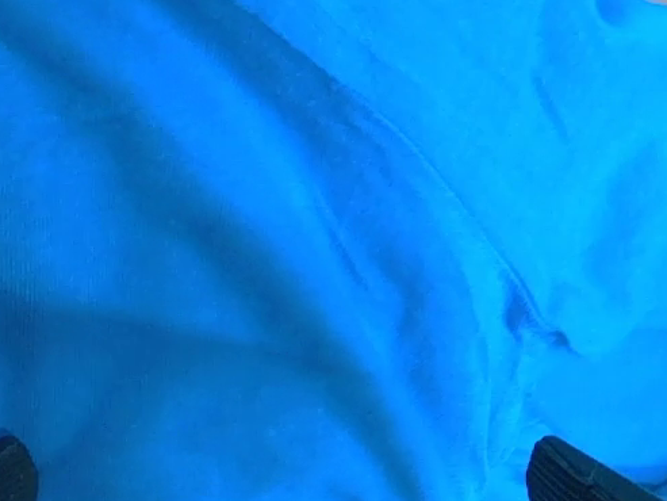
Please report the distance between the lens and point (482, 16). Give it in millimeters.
About 178 millimeters from the camera.
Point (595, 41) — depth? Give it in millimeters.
Around 195 millimeters.
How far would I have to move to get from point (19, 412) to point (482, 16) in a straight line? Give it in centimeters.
Somewhere around 11.4 centimeters.
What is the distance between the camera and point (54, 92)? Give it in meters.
That's 0.136 meters.
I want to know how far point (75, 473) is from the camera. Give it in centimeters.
Estimated at 15.3 centimeters.
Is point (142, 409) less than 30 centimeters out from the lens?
Yes
